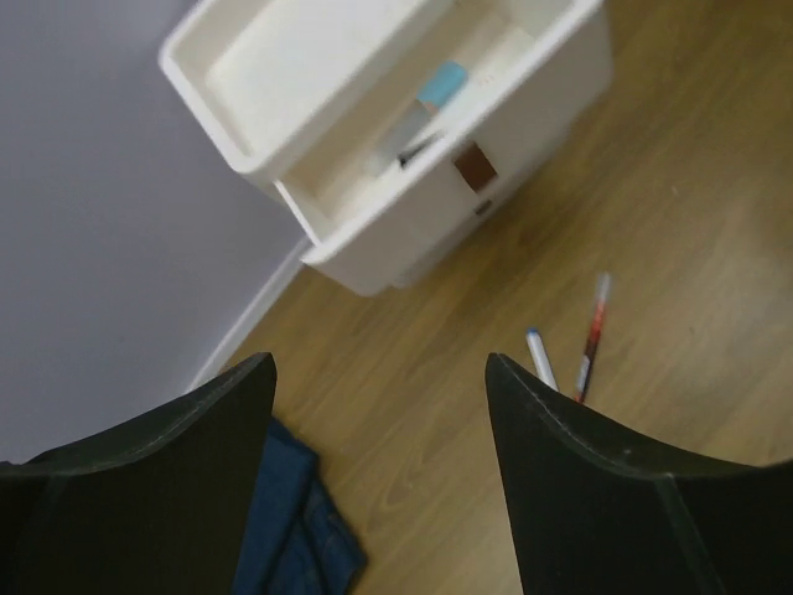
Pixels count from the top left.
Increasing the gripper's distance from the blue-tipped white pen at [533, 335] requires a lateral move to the left.
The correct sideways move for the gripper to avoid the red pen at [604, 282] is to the left.
